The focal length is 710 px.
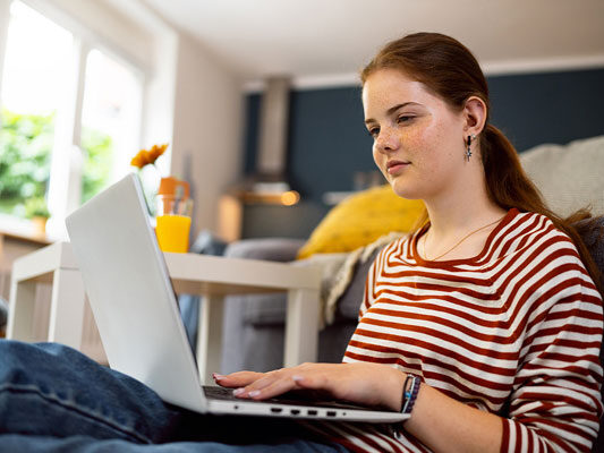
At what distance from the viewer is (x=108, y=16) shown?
4.68 m

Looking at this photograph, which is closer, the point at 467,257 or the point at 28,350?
the point at 28,350

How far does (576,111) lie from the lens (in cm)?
517

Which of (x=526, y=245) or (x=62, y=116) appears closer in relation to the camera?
(x=526, y=245)

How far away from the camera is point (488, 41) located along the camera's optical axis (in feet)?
16.3

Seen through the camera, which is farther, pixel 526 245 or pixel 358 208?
pixel 358 208

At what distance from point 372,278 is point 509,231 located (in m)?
0.34

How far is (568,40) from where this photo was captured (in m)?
4.88

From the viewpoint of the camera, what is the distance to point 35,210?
4080 mm

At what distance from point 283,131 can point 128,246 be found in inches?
200

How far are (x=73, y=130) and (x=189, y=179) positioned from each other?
1188 mm

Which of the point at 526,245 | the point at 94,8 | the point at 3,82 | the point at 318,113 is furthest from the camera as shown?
the point at 318,113

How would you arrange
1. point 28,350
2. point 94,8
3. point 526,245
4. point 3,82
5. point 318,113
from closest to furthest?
1. point 28,350
2. point 526,245
3. point 3,82
4. point 94,8
5. point 318,113

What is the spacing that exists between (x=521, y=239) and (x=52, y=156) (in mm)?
3768

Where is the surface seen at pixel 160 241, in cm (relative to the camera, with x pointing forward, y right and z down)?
(161, -32, 3)

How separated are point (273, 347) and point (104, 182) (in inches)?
117

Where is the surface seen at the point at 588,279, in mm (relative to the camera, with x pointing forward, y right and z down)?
(903, 364, 67)

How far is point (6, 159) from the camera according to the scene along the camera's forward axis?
12.9 ft

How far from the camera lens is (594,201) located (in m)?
1.60

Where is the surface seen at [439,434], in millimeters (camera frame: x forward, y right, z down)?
(836, 161, 245)

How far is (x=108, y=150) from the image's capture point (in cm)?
482

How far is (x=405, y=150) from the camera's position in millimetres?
1069

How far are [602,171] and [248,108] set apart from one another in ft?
15.4
